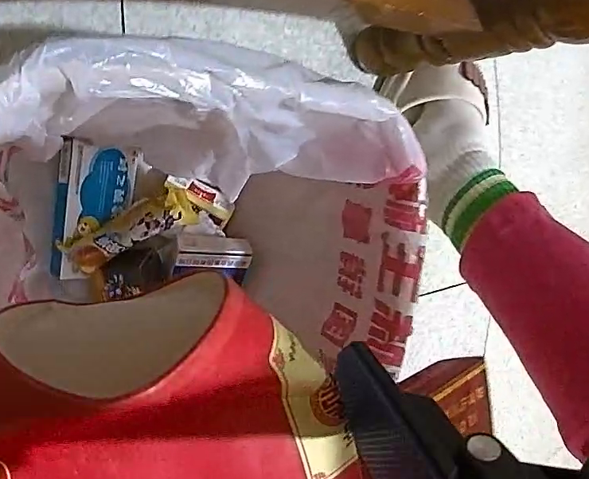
Of point column 328, row 207 and point column 481, row 186, which one is farther from the camera?
(a) point column 328, row 207 (b) point column 481, row 186
b
How far into the scene is point column 89, row 272, counting from the camera?
(a) 0.558 metres (b) 0.337 metres (c) 0.203 metres (d) 0.924 metres
b
What's the length of the vector from point column 110, row 290 to point column 274, row 219?
(a) 0.240 metres (b) 0.133 metres (c) 0.073 metres (d) 0.436 metres
b
whats closer to the camera point column 422, row 216 or point column 501, row 230
(a) point column 501, row 230 (b) point column 422, row 216
b
What is the distance between the camera and point column 110, row 290?
(a) 0.185 metres (b) 0.100 metres (c) 0.635 metres (d) 0.343 metres
d
What is the depth value of point column 274, row 219?
(a) 0.764 metres (b) 0.163 metres (c) 0.352 metres (d) 1.656 metres
c
